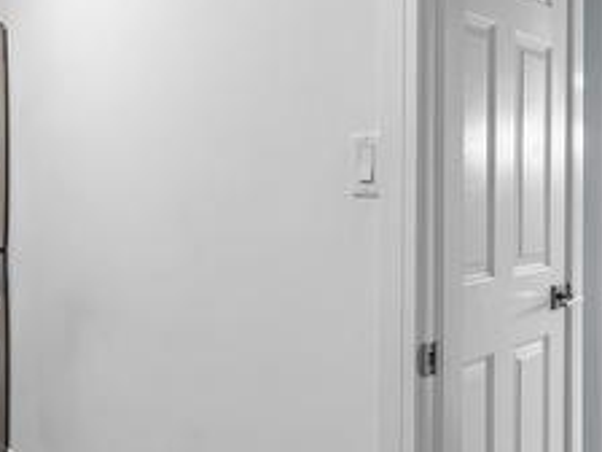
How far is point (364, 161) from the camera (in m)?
1.214
